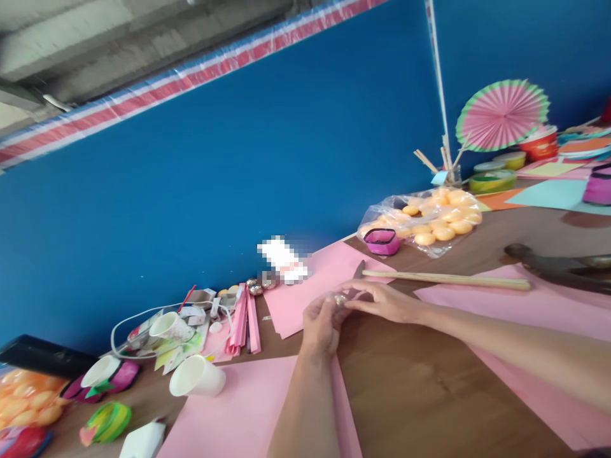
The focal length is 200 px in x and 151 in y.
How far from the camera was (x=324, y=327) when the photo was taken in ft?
1.090

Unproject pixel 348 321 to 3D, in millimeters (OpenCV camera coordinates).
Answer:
(81, 240, 400)

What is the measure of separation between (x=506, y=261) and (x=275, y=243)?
0.457 metres

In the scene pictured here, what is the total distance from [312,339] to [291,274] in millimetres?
227

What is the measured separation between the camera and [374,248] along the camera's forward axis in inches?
20.32

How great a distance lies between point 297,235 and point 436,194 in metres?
0.395

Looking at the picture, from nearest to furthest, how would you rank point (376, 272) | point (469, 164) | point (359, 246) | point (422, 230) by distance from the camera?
point (376, 272)
point (422, 230)
point (359, 246)
point (469, 164)

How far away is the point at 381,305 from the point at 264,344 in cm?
25.8

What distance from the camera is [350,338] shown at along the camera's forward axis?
1.212ft

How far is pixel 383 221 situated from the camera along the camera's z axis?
535 millimetres

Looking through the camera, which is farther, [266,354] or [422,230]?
[422,230]

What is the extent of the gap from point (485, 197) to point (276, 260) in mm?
593

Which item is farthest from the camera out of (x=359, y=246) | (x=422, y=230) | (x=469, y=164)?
(x=469, y=164)

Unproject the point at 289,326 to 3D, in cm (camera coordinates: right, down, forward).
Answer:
(-3.5, 27.6, 41.8)

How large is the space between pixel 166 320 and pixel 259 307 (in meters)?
0.225

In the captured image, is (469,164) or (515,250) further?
(469,164)

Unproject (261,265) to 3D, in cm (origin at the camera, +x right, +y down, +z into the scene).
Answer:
(-12.1, 13.4, 53.1)

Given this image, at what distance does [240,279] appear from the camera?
0.565m

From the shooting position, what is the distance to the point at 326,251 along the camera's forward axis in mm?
611

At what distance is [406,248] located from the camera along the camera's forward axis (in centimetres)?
52.6

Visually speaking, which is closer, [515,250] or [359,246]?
[515,250]

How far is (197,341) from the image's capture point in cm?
44.6

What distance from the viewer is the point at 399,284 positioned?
0.438 m
